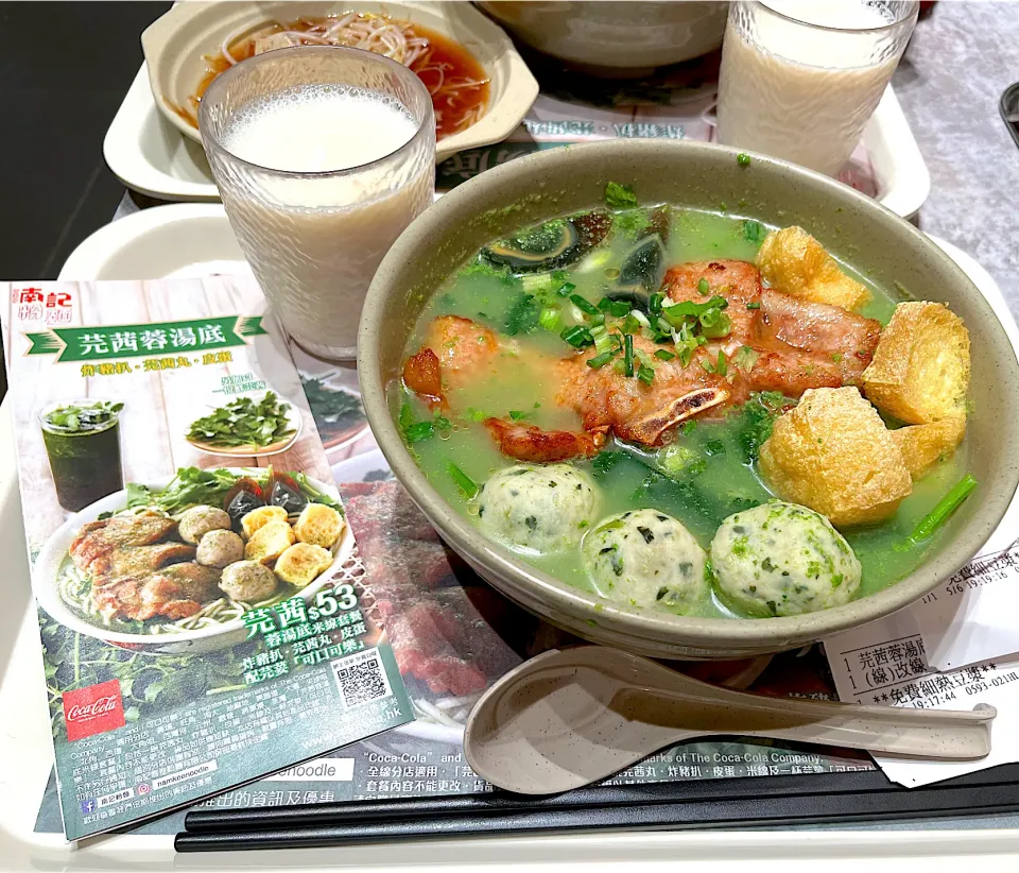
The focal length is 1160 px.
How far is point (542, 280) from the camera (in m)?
0.396
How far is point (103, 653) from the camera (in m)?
0.349
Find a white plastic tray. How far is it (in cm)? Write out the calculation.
Pixel: (192, 178)
Edge pixels: (103, 147), (925, 166)
Size in the image = √((925 - 103)² + (166 - 147)²) = 822 px
Physical size ≈ 34.9 cm
Depth = focal length · physical size / size in the image = 1160 · 34.9 / 822 = 49.3 cm
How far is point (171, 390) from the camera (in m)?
0.409
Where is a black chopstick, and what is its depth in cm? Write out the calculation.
Pixel: (507, 803)
Edge pixels: (184, 824), (884, 782)
Size in the image = √((884 - 184)² + (824 - 782)²) = 701 px
Physical size ≈ 19.7 cm
Depth = focal length · physical size / size in the image = 1160 · 19.7 / 701 = 32.6 cm
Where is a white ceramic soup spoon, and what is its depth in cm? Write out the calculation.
Pixel: (668, 709)
Edge pixels: (468, 722), (986, 722)
Size in the image = 986 - 468 = 518 px
Physical size ≈ 15.0 cm
Depth = focal length · physical size / size in the image = 1160 · 15.0 / 518 = 33.6 cm
